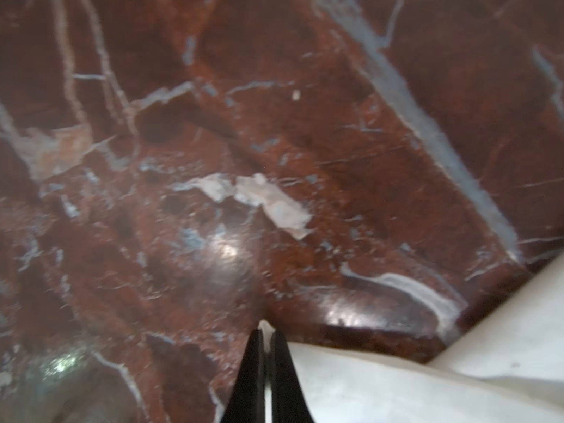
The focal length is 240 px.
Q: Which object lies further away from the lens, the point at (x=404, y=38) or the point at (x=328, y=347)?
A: the point at (x=328, y=347)
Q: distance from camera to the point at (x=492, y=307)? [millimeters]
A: about 90mm
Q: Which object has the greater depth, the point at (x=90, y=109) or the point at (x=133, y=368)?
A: the point at (x=133, y=368)
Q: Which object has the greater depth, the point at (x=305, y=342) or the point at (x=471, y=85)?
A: the point at (x=305, y=342)
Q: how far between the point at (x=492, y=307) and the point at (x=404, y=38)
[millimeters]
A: about 92mm
